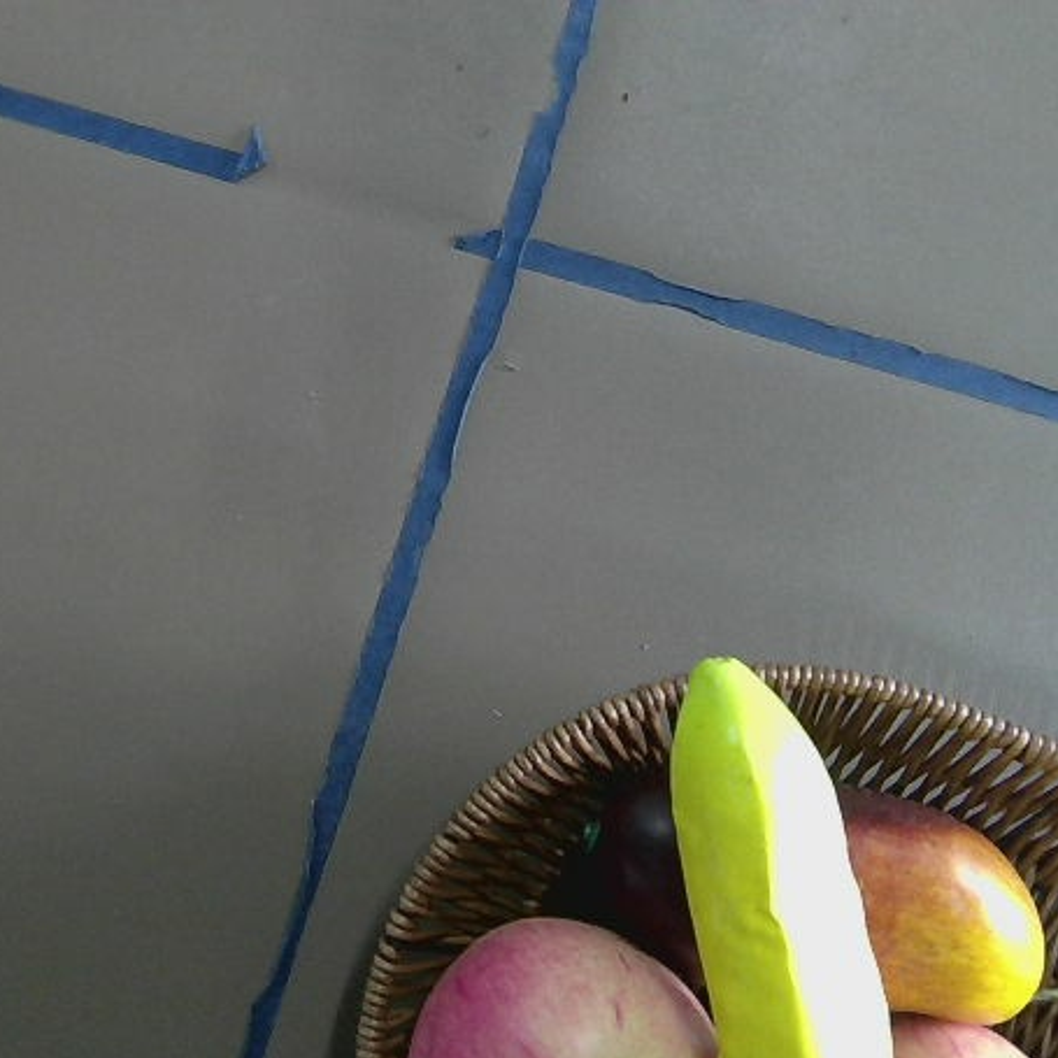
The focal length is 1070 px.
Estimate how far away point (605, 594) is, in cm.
34.3
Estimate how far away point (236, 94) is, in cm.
35.7
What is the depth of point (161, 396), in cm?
35.4
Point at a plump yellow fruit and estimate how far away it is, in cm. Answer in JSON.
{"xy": [768, 877], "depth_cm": 23.7}
